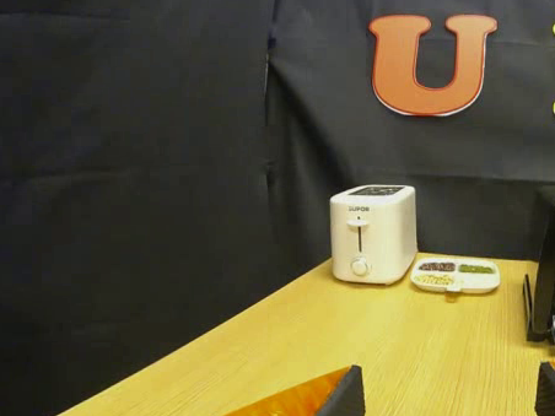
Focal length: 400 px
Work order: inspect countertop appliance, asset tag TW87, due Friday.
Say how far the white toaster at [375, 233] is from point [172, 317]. 481 mm
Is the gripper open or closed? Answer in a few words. Open, jaws apart
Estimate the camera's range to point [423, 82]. 814 mm
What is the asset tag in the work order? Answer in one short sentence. The asset tag is TW87.
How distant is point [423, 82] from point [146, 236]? 701 mm
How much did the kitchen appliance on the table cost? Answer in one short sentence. I can't tell its price from the photo.
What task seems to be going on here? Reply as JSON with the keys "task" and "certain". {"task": "a robot or hand-held gripper working at a wooden table, exact task unclear", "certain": false}
